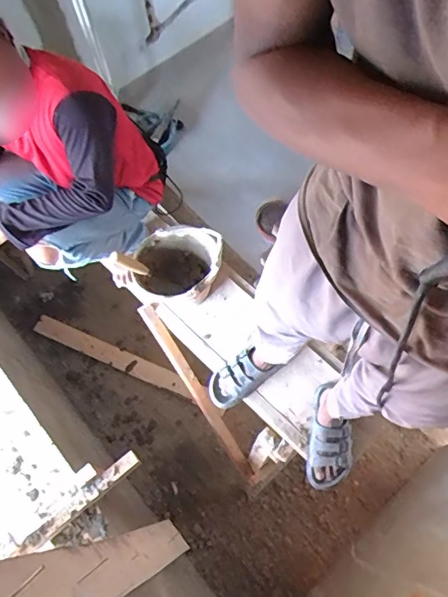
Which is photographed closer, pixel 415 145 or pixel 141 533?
pixel 415 145

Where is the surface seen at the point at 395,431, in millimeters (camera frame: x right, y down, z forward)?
(783, 609, 2182)

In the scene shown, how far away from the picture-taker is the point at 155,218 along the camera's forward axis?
5.214ft

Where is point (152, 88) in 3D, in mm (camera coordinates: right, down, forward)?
(-408, -1198, 2715)

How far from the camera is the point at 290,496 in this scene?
84.54 inches

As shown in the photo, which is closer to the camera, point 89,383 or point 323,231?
point 323,231

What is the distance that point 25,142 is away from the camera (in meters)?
1.183

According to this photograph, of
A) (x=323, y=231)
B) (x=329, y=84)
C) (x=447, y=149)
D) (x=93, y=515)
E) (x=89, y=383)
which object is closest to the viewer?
(x=447, y=149)

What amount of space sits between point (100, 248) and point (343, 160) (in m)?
1.114

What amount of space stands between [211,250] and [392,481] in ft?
4.689

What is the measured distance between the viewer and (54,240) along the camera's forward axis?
118.1 centimetres

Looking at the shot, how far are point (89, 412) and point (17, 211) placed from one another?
117.5 centimetres

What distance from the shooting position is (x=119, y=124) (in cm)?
118.1

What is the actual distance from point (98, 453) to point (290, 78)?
2020mm

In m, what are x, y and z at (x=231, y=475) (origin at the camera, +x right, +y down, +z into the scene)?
(0.035, 0.820, 2.207)

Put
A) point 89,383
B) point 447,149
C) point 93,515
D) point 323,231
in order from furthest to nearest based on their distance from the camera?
point 89,383, point 93,515, point 323,231, point 447,149

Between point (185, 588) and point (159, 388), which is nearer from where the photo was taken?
point (185, 588)

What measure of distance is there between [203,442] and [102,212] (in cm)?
139.0

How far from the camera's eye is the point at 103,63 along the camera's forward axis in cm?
235.6

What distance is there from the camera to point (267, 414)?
1364mm

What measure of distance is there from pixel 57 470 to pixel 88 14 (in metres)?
2.009

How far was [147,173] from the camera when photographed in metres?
1.373

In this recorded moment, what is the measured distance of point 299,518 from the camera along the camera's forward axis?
6.827 ft
